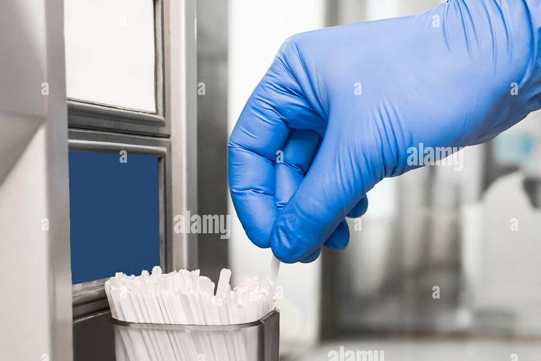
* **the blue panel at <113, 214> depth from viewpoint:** 52.9 cm
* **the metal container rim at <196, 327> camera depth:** 44.8 cm
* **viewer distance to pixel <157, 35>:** 56.9 cm
